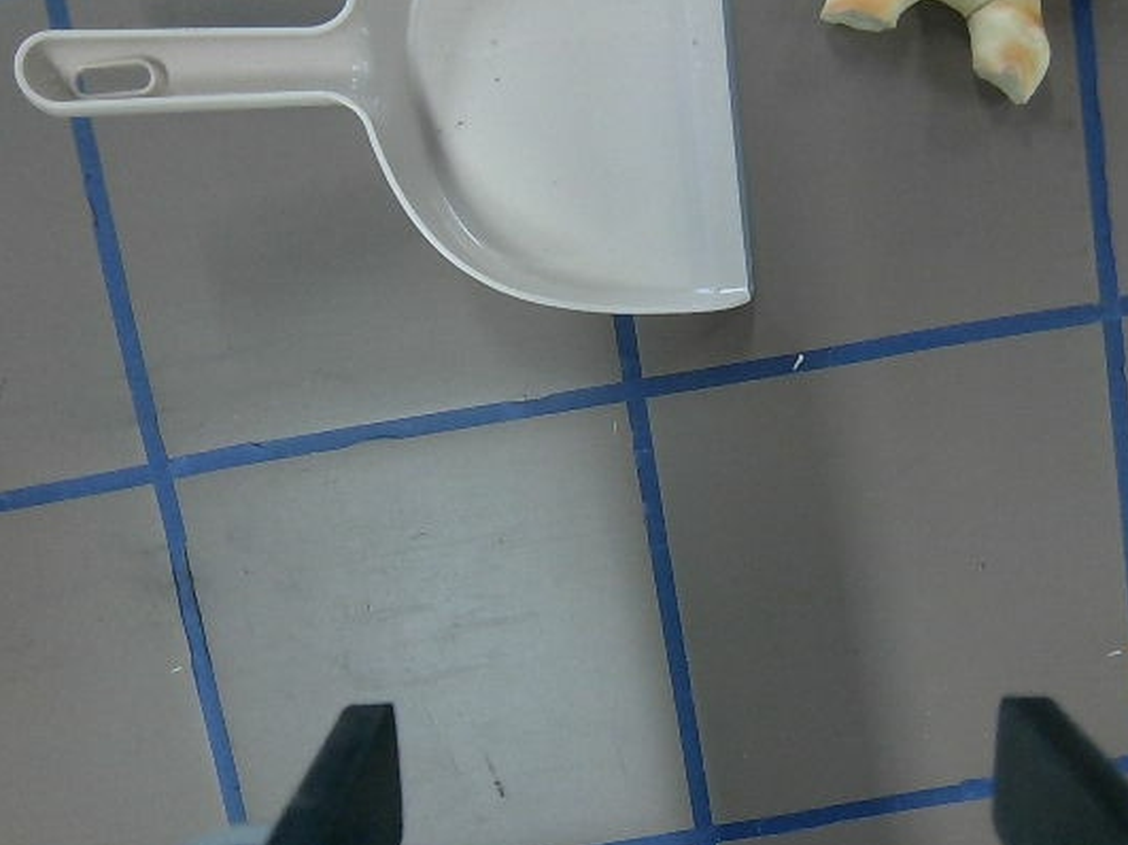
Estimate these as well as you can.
The dustpan handle @ (289, 66) appears at a camera distance of 0.41 m.
To fit around the dustpan handle @ (289, 66), the fingers should spread 0.03 m.
